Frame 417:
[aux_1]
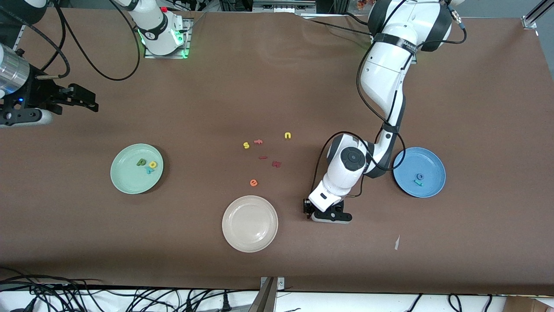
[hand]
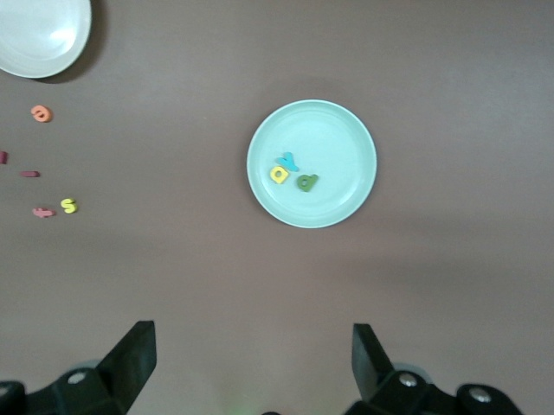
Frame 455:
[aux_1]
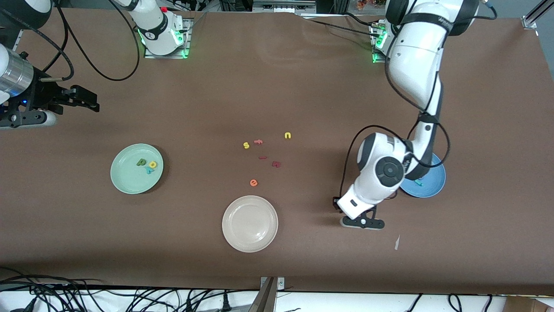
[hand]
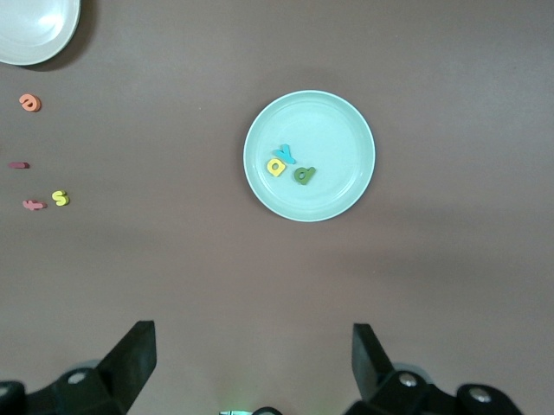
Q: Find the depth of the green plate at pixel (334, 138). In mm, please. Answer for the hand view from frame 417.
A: Estimated at 525 millimeters.
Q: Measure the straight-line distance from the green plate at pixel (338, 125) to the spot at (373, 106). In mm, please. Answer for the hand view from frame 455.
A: That's roughly 61 millimeters.
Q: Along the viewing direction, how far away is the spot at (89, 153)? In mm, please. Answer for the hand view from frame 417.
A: Its depth is about 555 millimeters.
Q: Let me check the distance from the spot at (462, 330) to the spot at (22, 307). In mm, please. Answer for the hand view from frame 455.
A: It's about 807 millimeters.
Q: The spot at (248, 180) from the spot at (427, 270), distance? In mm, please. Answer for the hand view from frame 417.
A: Roughly 343 millimeters in a straight line.
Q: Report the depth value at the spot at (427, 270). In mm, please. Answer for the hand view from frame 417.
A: I'd say 573 millimeters.
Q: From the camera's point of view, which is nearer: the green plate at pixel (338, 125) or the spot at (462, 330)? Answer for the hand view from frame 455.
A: It's the green plate at pixel (338, 125).
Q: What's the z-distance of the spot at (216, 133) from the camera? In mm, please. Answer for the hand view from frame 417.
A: The depth is 538 millimeters.
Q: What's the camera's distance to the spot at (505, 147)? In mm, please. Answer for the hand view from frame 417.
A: 522 millimeters.
